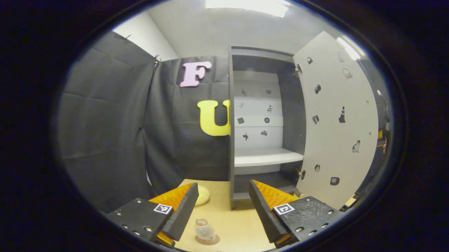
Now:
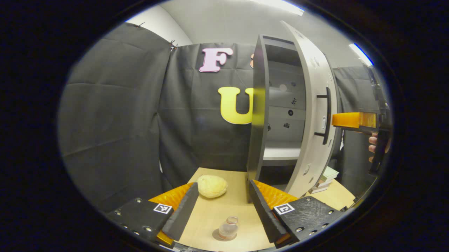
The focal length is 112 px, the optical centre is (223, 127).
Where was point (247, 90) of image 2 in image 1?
[224, 102]
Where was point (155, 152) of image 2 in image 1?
[142, 165]
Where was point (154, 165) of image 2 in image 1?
[142, 176]
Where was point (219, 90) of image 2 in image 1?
[198, 103]
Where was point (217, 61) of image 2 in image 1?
[196, 75]
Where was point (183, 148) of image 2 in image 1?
[167, 161]
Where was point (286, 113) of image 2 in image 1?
[264, 121]
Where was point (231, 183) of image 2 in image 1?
[214, 192]
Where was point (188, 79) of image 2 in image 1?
[169, 94]
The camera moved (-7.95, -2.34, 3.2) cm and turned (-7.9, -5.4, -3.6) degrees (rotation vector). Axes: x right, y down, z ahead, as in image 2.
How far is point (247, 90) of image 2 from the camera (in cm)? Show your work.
Match in image 1: (224, 102)
Lens distortion: too large to triangulate
Depth by eye ≈ 89.9 cm
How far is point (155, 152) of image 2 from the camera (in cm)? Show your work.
Match in image 1: (142, 165)
Lens distortion: too large to triangulate
Depth by eye ≈ 85.3 cm
